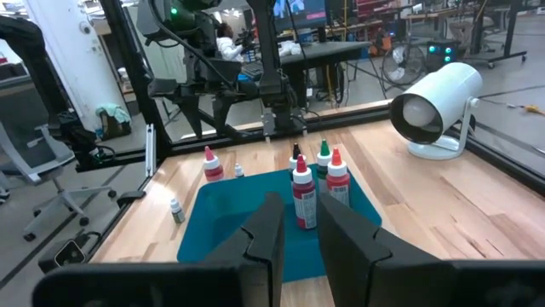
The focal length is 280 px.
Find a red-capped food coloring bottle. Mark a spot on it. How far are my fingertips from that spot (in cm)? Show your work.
Where the fingertips would meet: pixel (299, 202), depth ≈ 10.9 cm
Red-capped food coloring bottle: pixel (303, 186), depth ≈ 40.0 cm
Ahead = object depth - fingertip depth = 40.0 - 10.9 = 29.1 cm
Right of the fingertips ≈ 3.4 cm
Down from the fingertips ≈ 2.7 cm
Straight-line distance = √(ahead² + right² + down²) = √(29.1² + 3.4² + 2.7²) = 29.4 cm
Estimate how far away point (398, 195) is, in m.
0.473
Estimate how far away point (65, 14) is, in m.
3.451
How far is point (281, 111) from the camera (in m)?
0.785
